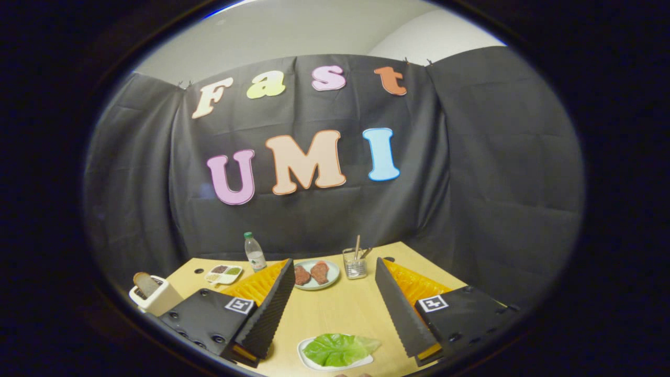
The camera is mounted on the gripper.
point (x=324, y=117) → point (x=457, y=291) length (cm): 90.8
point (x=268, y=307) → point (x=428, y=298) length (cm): 8.9
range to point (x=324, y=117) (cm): 79.4
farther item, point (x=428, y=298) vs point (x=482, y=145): point (x=482, y=145)
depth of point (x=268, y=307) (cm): 7.2
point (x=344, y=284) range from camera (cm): 53.9
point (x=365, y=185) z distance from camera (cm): 85.9
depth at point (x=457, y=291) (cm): 6.5
